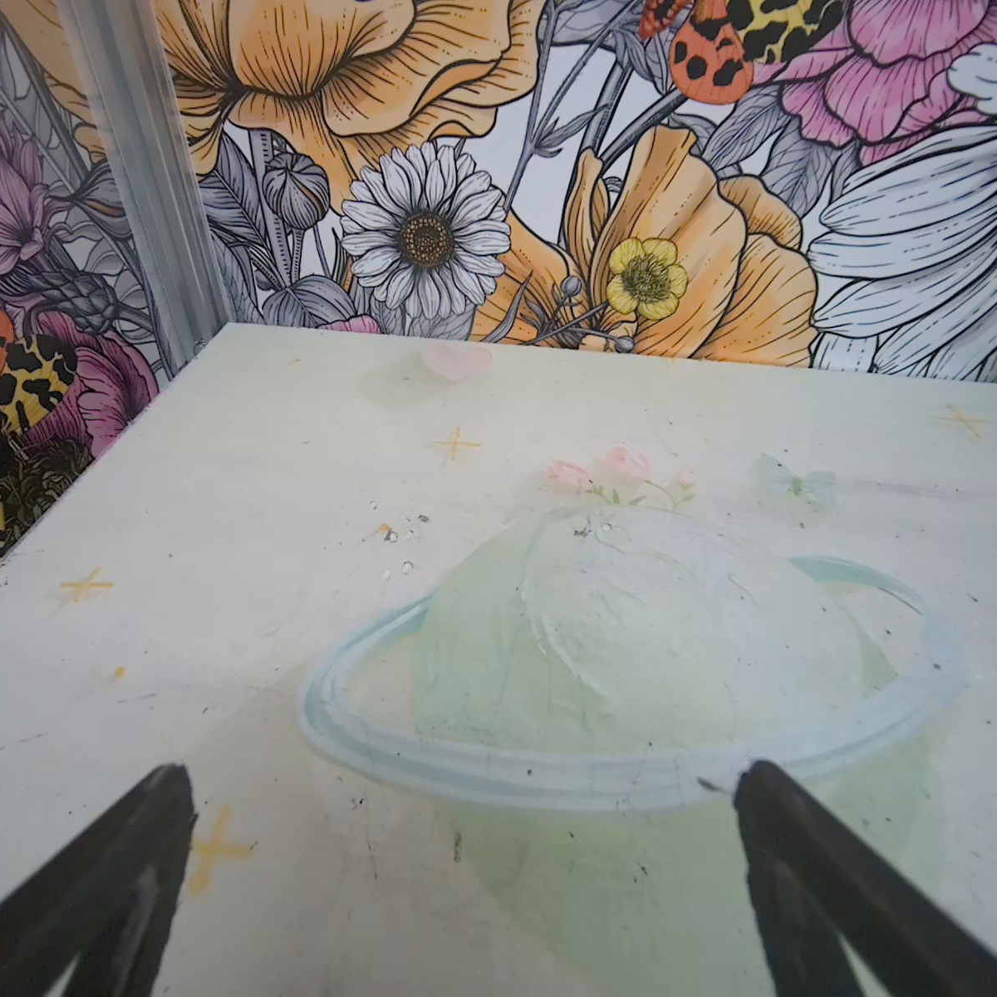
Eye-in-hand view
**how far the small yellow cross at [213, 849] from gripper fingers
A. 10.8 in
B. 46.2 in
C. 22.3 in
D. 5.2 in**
D.

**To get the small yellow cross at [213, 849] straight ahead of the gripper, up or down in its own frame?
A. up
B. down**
B.

